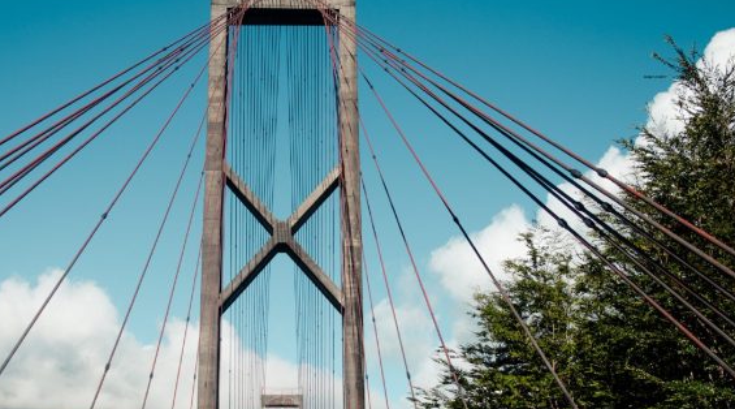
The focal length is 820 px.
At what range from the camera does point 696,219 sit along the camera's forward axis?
65.6ft

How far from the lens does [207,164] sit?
64.4 feet

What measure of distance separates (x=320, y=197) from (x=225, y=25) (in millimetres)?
4920

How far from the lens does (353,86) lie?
19.9 metres

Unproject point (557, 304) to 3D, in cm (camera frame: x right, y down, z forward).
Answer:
(580, 308, 2593)

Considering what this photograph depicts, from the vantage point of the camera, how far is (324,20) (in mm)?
19789

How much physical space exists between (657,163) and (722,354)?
5397mm

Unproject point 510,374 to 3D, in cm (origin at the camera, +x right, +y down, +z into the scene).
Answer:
(422, 505, 2479)

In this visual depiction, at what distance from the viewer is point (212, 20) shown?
18987mm

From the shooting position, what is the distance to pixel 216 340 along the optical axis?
18930 mm

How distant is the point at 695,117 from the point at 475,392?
10.0 m

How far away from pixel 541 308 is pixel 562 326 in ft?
2.86

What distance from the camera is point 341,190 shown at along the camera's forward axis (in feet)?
67.9

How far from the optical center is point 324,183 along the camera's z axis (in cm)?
2113

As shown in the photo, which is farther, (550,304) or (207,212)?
(550,304)

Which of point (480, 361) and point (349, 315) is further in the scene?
point (480, 361)

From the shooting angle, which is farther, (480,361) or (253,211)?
(480,361)

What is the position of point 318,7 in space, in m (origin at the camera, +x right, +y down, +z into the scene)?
(-1.19, -4.65, 19.71)

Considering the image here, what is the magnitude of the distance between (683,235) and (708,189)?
119 cm

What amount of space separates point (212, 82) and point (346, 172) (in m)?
3.89

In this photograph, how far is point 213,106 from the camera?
19.6 meters
